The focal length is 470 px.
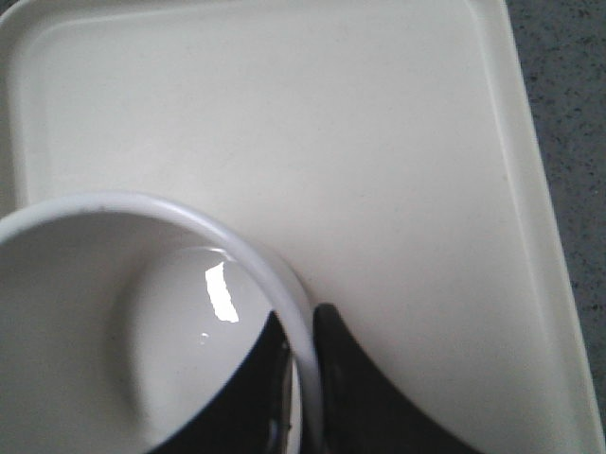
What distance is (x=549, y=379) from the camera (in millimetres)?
190

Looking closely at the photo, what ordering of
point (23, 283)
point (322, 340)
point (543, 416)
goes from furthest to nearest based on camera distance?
point (543, 416) > point (23, 283) > point (322, 340)

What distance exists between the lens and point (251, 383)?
0.263 feet

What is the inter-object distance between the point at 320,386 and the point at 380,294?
0.340 ft

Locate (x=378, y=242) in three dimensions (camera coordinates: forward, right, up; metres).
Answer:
(0.197, 0.033, -0.011)

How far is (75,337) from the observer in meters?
0.159

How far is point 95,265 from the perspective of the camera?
0.152m

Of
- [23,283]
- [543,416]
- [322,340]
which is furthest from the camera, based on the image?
[543,416]

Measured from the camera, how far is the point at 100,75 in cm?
20.3

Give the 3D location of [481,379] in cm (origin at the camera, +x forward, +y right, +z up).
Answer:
(18.9, 7.3, -6.6)

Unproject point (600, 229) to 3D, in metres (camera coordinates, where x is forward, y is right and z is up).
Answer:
(0.201, 0.128, -0.006)

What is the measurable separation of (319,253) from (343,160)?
0.041 metres

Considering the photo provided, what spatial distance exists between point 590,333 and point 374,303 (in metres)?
0.091

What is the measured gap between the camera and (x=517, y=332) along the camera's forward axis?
0.192m

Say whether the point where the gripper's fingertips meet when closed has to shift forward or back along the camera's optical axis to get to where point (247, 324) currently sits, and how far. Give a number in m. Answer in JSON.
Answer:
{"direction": "forward", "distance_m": 0.067}

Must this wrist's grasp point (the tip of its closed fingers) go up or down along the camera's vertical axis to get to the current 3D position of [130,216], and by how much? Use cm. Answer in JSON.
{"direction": "up", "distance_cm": 3.2}

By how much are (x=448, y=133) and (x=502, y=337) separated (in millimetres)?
88

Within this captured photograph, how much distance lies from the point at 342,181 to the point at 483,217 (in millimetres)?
62

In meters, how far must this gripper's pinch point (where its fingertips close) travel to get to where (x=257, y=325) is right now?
0.070

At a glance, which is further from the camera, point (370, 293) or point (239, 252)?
point (370, 293)

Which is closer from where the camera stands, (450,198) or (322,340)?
(322,340)

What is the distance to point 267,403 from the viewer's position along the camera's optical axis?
0.242 ft

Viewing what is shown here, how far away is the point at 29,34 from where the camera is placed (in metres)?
0.200

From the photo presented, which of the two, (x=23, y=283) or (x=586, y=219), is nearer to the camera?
(x=23, y=283)

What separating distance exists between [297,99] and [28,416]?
150 millimetres

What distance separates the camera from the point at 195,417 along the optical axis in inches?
2.78

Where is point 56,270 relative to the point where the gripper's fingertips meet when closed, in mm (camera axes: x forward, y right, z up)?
(21, -74, 16)
